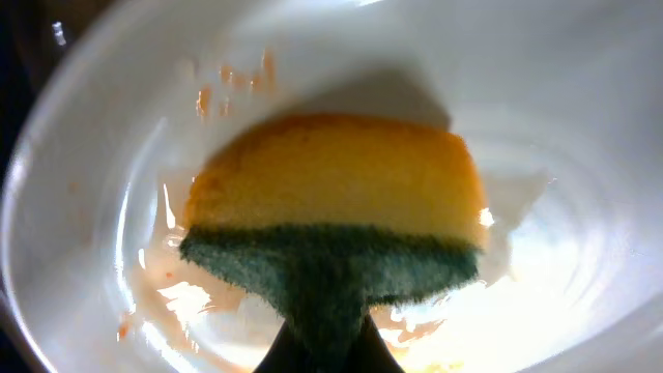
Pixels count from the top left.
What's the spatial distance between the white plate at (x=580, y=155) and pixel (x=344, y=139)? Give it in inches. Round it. 2 inches
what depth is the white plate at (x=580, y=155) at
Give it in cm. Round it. 8 centimetres
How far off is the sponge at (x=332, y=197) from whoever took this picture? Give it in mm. 70 millimetres
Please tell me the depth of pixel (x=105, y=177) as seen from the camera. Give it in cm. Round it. 8 centimetres
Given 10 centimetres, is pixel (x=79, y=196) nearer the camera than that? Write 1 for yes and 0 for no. 1
